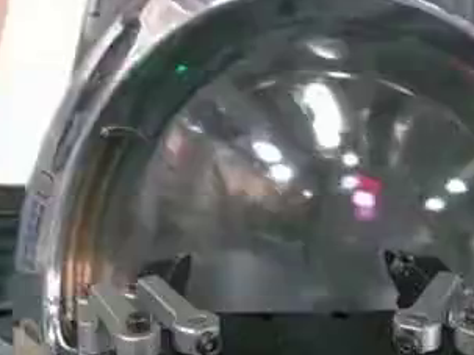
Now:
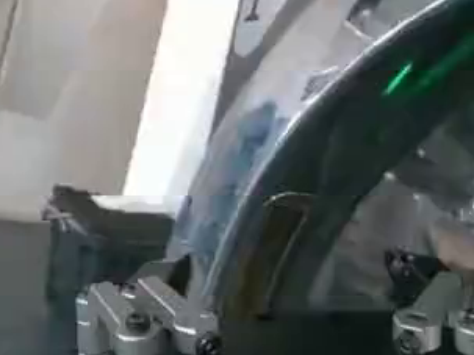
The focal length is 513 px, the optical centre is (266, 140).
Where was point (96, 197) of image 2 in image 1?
out of view
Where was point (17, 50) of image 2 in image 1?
out of view
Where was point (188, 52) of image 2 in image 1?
[39, 27]
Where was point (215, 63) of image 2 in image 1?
[67, 39]
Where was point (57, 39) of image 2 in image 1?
out of view
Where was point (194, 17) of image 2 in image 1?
out of view
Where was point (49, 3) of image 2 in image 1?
out of view
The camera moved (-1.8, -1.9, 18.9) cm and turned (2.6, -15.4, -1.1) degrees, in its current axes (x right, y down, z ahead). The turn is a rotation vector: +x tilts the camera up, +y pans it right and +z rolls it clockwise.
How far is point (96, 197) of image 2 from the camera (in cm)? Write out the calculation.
Same point in image 1: out of view, so can't triangulate
Depth by eye ≈ 169.1 cm
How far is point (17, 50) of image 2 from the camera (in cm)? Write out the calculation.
Same point in image 1: out of view, so can't triangulate
Depth by eye ≈ 139.8 cm
